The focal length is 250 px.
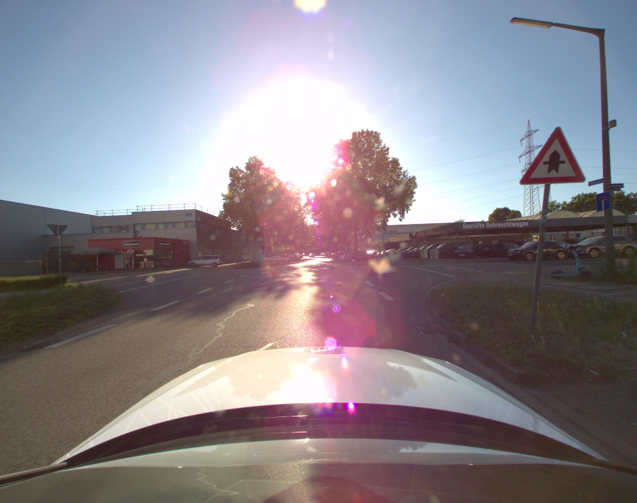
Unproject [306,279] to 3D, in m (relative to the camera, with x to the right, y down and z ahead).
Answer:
(-0.63, 1.49, 13.50)

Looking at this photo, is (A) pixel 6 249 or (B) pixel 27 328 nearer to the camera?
(B) pixel 27 328

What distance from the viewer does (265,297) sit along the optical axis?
28.0 feet

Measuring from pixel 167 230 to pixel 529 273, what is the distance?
42710 mm

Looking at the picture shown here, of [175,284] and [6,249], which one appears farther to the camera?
[6,249]

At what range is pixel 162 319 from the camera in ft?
21.2

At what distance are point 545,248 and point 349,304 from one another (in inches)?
834

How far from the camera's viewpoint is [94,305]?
7888 millimetres

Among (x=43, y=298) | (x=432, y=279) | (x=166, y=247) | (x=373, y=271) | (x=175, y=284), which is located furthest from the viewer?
(x=166, y=247)

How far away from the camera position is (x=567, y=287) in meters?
7.36

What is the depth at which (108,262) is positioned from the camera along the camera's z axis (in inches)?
1183

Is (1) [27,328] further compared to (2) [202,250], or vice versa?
(2) [202,250]

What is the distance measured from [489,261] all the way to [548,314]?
66.5 ft

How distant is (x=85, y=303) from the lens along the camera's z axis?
23.9ft

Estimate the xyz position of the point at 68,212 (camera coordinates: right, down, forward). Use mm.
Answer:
(-44998, -6888, 44890)

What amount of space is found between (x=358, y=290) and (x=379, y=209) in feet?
103

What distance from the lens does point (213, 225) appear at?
44843mm

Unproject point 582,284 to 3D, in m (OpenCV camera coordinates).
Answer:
(8.40, 1.03, 7.75)

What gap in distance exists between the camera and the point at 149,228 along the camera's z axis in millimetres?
40642

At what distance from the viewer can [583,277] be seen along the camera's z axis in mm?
8470

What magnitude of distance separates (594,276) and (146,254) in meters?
42.4

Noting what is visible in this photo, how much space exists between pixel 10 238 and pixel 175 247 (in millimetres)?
25189

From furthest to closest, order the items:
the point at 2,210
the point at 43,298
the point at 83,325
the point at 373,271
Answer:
the point at 2,210
the point at 373,271
the point at 43,298
the point at 83,325
